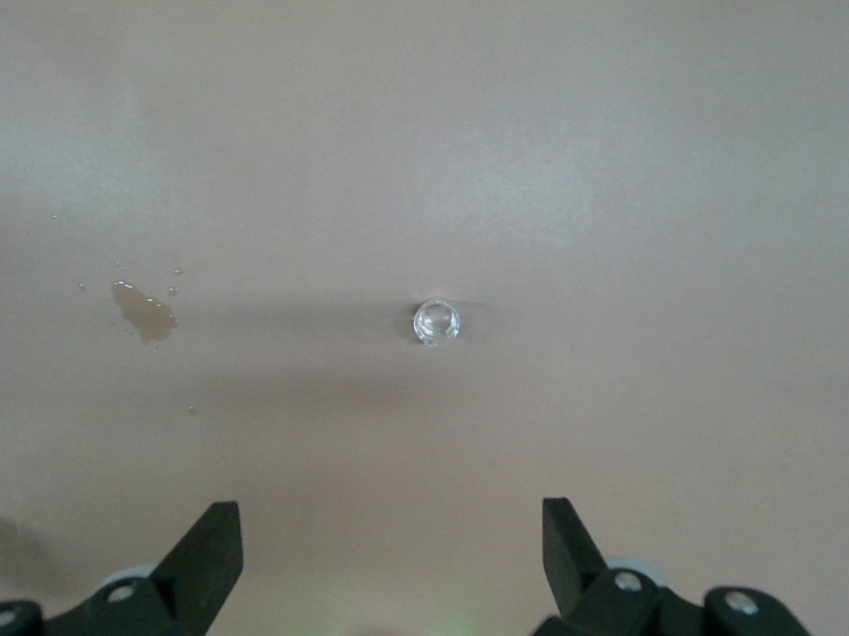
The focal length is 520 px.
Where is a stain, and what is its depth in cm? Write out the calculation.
Pixel: (151, 317)
Endpoints: (122, 281), (165, 336)
Apparent size = √((165 − 122)² + (336 − 281)²) = 70 px
Real size ≈ 8.5 cm
Depth = focal length × real size ÷ apparent size = 520 × 8.5 ÷ 70 = 63.1 cm
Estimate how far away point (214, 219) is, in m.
0.61
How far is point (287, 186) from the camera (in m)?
0.60
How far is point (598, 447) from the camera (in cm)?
65.3
